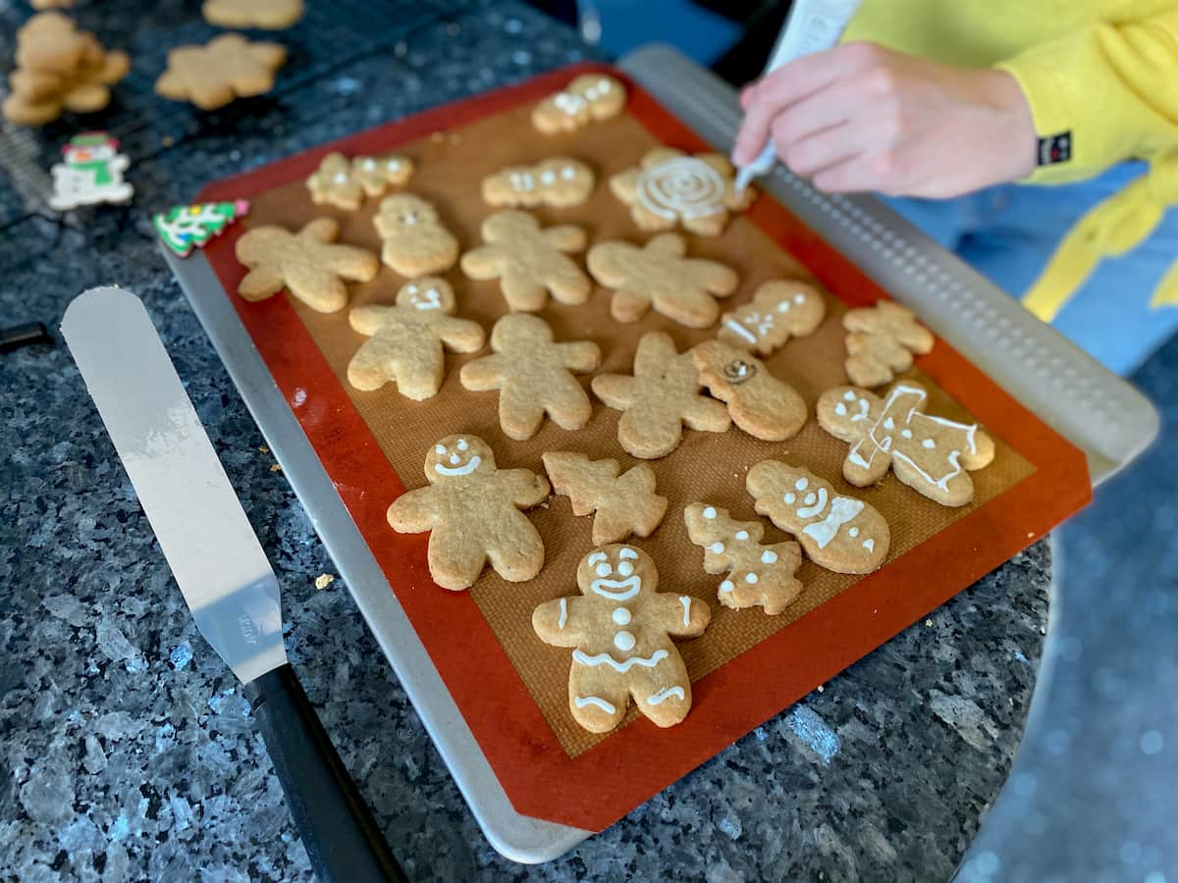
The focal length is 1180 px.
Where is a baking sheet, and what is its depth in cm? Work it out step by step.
Location: (464, 616)
Opposite edges: (238, 312), (937, 601)
Apparent span = sqrt((937 - 238)^2 + (601 - 312)^2) = 756 px
Physical span ≈ 34.9 cm
Depth = focal length * physical span / apparent span = 1180 * 34.9 / 756 = 54.5 cm
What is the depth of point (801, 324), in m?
0.634
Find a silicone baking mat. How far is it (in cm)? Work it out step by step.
Location: (701, 469)
Opposite edges: (206, 193), (891, 631)
Apparent span = sqrt((891 - 206)^2 + (631 - 193)^2) = 813 px
Physical span ≈ 39.5 cm
Depth = focal length * physical span / apparent span = 1180 * 39.5 / 813 = 57.3 cm
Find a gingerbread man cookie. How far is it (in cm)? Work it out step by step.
Location: (623, 640)
Opposite edges: (605, 547), (656, 724)
Apparent span = sqrt((656 - 605)^2 + (724 - 547)^2) = 184 px
Physical span ≈ 8.1 cm
Depth = focal length * physical span / apparent span = 1180 * 8.1 / 184 = 51.9 cm
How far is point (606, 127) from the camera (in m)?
0.748
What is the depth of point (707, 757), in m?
0.496
